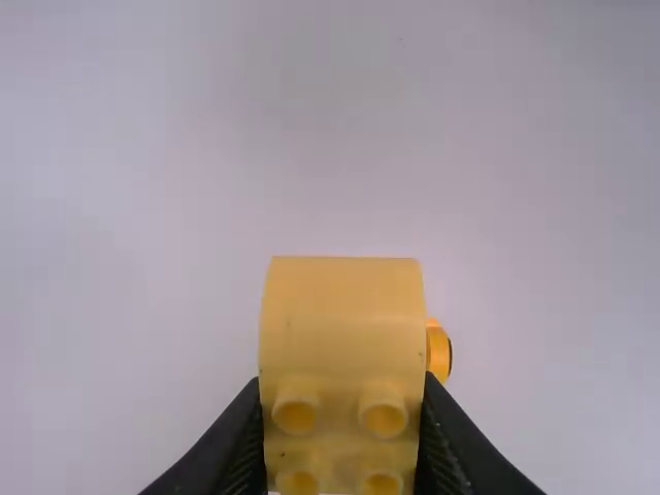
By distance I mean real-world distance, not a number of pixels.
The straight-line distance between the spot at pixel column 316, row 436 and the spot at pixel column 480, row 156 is 11 inches.
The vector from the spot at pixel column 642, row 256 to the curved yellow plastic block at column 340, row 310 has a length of 12 inches.
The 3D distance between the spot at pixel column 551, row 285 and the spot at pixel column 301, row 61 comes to 10 inches.
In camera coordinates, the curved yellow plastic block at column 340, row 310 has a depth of 3 inches.
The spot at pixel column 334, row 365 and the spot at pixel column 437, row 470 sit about 1 inch from each other.
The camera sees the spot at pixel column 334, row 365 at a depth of 3 inches.
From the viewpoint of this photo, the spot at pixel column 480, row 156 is 12 inches away.
